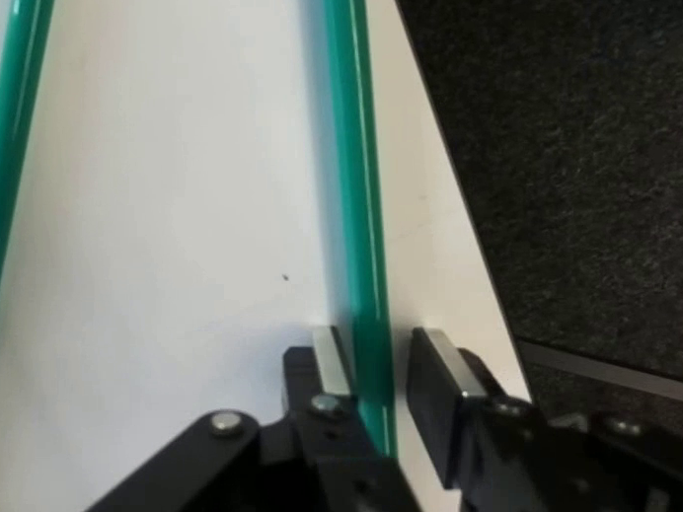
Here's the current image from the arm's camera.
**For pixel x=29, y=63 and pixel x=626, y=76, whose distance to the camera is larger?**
pixel x=626, y=76

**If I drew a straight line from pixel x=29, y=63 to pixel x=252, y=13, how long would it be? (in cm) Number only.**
5.0

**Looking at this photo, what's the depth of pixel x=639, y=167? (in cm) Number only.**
97.4

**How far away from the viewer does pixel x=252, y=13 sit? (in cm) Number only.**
15.2

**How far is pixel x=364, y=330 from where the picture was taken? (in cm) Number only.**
16.5

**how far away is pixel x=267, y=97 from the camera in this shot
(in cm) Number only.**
15.6

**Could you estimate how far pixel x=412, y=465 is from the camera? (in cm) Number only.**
18.1

